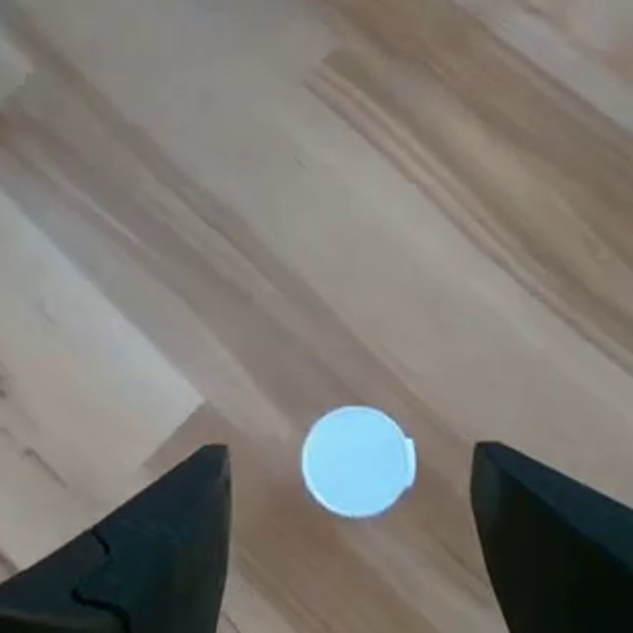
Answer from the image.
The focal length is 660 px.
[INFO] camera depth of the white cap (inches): 6
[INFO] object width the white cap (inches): 1
